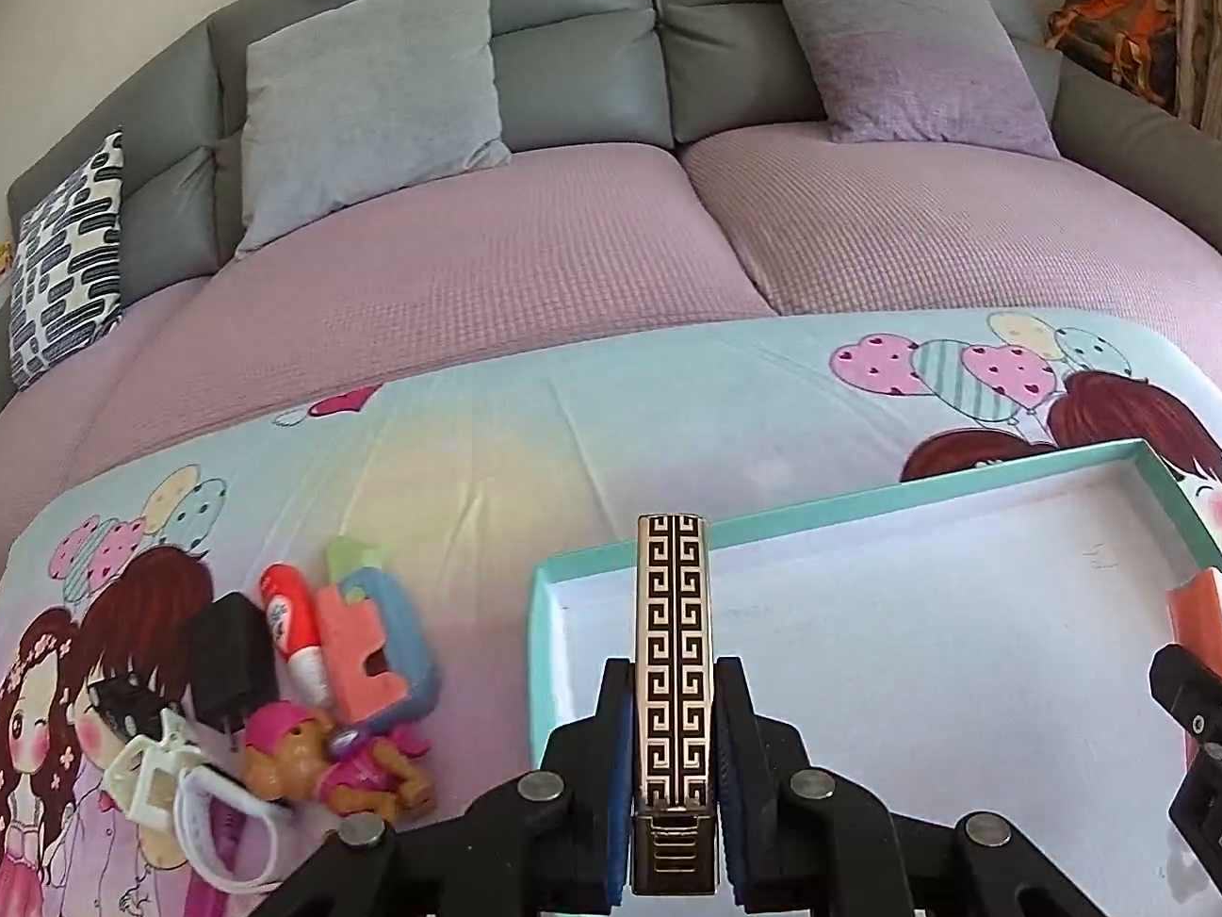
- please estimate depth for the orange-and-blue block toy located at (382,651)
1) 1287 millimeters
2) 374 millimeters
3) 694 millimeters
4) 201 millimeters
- 4)
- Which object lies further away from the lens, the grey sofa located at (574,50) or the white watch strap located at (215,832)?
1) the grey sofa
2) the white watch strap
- 1)
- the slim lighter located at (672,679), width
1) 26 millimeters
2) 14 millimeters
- 2)
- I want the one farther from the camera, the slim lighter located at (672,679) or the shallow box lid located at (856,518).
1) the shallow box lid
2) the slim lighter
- 1)
